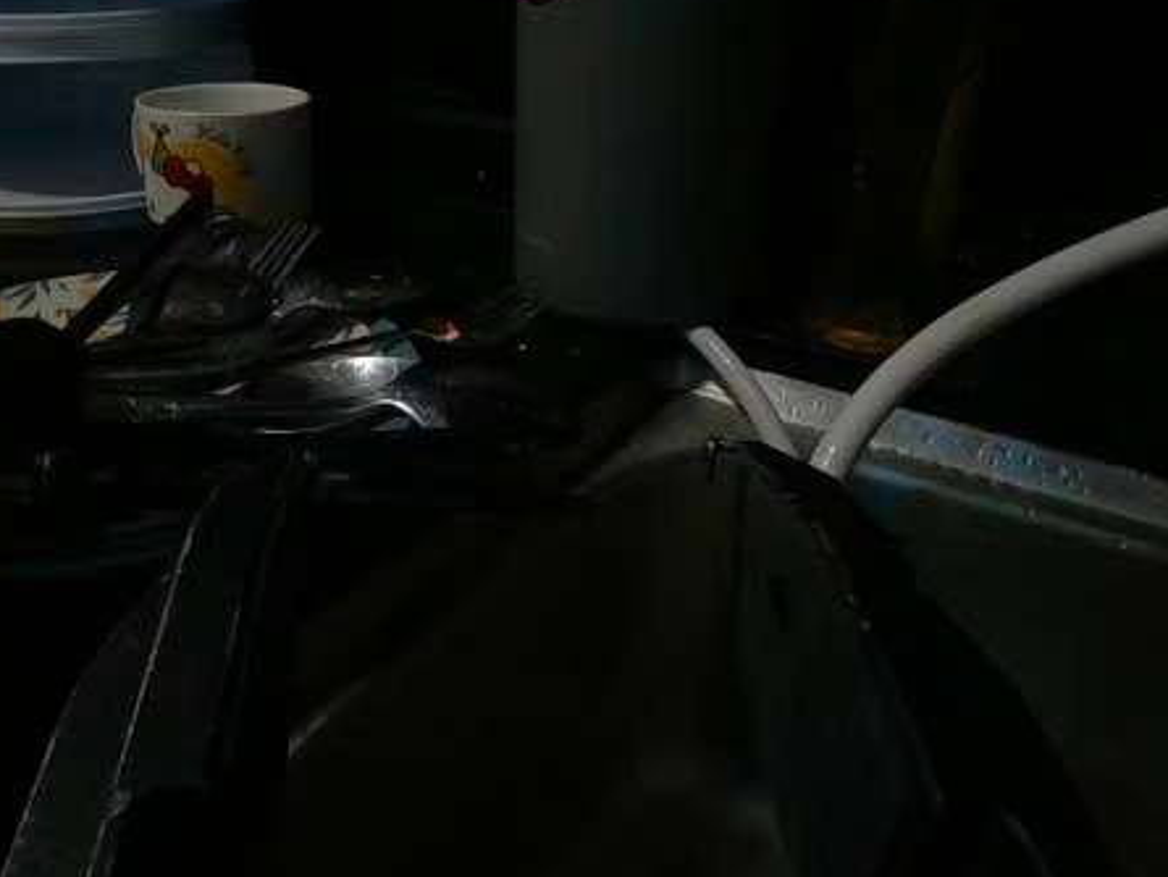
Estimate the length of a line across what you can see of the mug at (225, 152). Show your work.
Real size ≈ 8.3 cm
Opposite edges: (135, 152), (308, 152)
Size in the image = 308 - 135 = 173 px
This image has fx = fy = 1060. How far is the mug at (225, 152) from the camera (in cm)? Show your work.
Distance from the camera = focal length * real size / size in the image = 1060 * 8.3 / 173 = 50.9 cm
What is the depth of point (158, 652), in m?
0.07
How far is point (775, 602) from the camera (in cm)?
9.4
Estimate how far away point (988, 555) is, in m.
0.41
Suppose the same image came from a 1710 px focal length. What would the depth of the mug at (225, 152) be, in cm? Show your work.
Distance from the camera = focal length * real size / size in the image = 1710 * 8.3 / 173 = 82.0 cm
